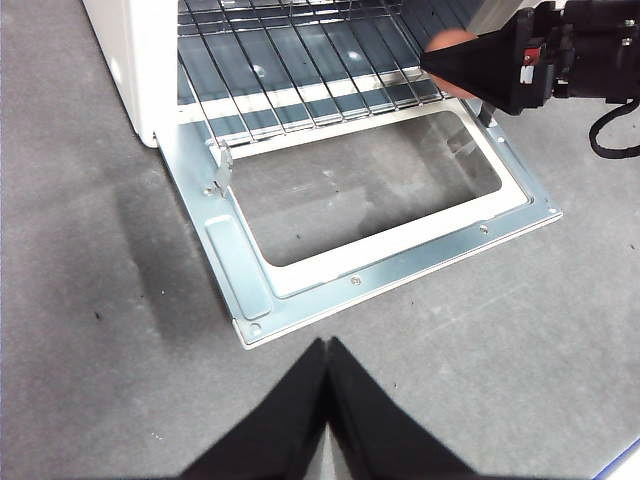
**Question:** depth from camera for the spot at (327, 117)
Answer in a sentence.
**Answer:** It's about 38.3 centimetres away.

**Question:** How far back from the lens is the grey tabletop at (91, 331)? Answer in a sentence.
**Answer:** I'd say 28.2 centimetres.

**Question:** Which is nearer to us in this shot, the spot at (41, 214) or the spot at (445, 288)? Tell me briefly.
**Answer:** Closer: the spot at (41, 214)

